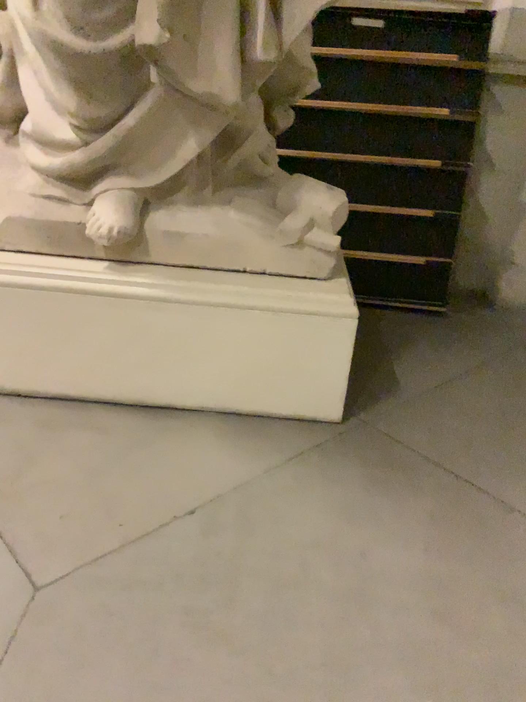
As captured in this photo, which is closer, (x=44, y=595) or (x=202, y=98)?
(x=44, y=595)

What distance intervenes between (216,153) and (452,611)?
1.66 metres

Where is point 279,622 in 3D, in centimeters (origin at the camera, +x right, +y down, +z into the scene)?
(4, 65, 136)

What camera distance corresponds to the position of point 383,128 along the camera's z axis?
3148 millimetres

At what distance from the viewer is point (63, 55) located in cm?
162

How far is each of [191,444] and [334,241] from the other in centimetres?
87

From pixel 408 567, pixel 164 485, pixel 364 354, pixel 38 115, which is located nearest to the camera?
pixel 408 567

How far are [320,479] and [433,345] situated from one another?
4.20 ft

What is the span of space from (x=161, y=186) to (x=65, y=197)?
349mm

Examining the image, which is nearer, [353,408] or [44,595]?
[44,595]

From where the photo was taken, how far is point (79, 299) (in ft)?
6.58

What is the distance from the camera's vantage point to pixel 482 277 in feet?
11.6

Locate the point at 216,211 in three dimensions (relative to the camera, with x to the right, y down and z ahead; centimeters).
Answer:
(-16, -46, 205)

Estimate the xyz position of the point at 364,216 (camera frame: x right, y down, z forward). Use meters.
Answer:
(0.56, -0.70, 3.21)

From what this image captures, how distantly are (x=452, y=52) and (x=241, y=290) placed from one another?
2.00 meters

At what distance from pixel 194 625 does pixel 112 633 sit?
0.18 m

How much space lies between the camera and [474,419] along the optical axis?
2268 mm

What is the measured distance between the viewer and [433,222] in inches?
129

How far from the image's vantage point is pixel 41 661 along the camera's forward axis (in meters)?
1.23

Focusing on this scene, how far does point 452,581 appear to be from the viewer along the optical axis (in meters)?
1.52

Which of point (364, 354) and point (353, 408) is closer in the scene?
point (353, 408)

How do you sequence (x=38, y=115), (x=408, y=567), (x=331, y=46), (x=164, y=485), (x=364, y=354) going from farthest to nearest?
(x=331, y=46) > (x=364, y=354) > (x=38, y=115) > (x=164, y=485) > (x=408, y=567)

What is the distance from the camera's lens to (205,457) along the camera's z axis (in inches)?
75.4
